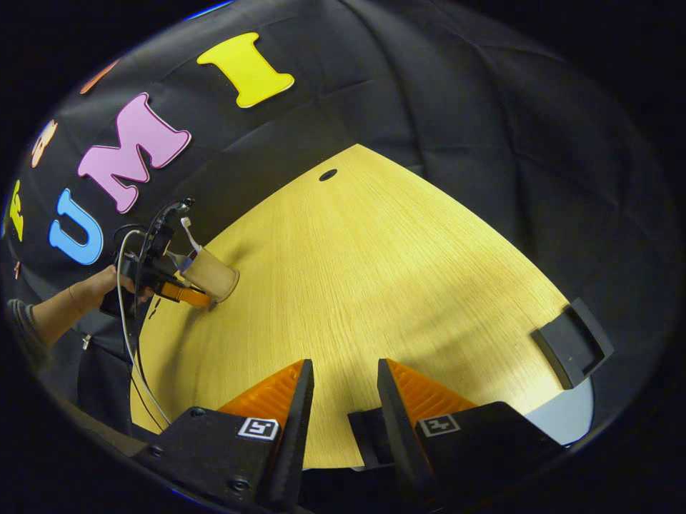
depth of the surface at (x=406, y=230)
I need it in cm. Roughly 28.6 centimetres.
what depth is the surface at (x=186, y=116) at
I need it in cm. 39.4 centimetres from the camera.
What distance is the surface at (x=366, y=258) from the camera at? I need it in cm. The depth is 29.2 centimetres.
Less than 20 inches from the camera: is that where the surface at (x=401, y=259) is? Yes
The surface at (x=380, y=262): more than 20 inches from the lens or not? No
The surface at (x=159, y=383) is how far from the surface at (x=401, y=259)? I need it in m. 0.648 metres
